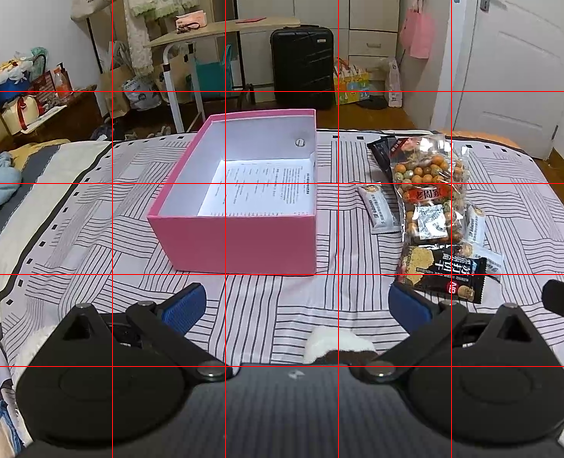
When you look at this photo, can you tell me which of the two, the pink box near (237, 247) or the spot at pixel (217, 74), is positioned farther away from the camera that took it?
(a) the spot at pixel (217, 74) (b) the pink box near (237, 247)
(a)
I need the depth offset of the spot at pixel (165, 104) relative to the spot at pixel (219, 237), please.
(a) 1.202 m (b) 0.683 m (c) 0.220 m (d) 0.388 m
(a)
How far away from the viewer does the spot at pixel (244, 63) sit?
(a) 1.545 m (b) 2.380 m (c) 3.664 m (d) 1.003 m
(a)
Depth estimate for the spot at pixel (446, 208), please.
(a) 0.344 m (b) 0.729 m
(a)
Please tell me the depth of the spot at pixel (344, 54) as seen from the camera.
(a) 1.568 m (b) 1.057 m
(a)
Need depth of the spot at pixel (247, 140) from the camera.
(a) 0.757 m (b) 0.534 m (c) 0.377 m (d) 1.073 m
(b)
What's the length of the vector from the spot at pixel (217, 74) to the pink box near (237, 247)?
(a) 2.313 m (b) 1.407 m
(b)
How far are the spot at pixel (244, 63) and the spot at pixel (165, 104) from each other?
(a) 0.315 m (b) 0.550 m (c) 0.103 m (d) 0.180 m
(b)
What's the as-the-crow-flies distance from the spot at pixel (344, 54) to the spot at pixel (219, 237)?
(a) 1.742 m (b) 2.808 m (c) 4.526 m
(a)
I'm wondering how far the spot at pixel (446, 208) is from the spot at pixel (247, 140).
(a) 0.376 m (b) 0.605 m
(a)
